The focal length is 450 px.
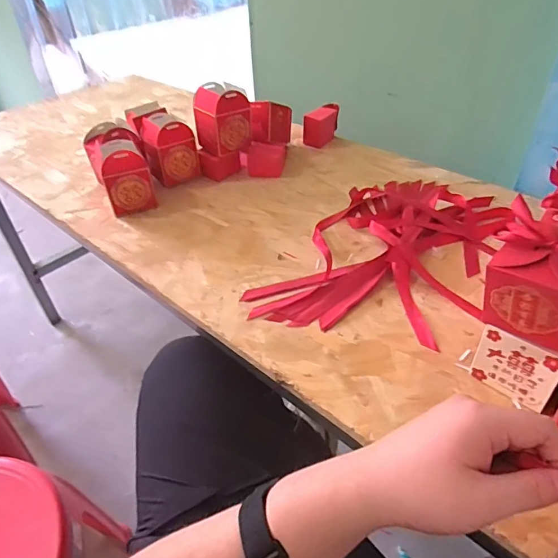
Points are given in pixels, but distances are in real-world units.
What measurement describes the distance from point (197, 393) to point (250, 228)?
0.970ft

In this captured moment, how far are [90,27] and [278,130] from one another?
56.25 inches

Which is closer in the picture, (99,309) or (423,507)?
(423,507)

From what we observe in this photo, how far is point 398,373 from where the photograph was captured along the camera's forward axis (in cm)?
52.5

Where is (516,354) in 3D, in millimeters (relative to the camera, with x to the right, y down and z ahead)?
(245, 78, 461)

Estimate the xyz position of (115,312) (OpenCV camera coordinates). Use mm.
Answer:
(-604, 122, 1666)

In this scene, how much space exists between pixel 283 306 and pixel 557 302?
0.328 m

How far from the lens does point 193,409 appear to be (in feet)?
1.968

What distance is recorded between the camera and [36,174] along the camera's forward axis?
3.091 feet

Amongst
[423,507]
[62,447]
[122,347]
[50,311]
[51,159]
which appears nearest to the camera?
[423,507]

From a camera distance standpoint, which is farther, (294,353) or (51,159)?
(51,159)

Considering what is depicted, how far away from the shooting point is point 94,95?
1.329 metres

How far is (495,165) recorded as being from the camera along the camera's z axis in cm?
113.9

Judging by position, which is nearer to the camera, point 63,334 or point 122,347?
point 122,347

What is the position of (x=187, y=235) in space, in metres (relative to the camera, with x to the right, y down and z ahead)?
(-0.156, -0.075, 0.763)

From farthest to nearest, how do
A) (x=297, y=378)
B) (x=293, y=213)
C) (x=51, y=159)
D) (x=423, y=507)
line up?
(x=51, y=159) → (x=293, y=213) → (x=297, y=378) → (x=423, y=507)

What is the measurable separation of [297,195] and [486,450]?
0.636 meters

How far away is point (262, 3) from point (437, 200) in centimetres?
85.6

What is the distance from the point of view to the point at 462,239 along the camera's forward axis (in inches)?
27.99

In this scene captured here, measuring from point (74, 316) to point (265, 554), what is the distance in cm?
150.7

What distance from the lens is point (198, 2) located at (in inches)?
55.63

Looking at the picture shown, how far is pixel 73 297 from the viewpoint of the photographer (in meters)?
1.602

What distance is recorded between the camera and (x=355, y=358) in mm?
545
